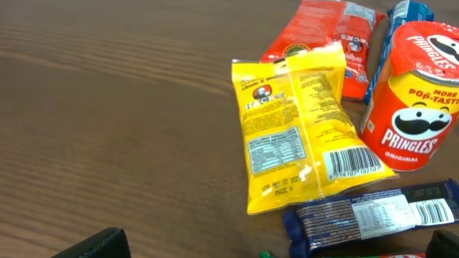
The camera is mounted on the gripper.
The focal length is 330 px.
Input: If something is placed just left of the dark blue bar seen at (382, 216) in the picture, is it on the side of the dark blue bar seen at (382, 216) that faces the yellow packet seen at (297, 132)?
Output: Yes.
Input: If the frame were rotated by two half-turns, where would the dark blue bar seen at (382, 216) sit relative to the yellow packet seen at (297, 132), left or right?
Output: Right.
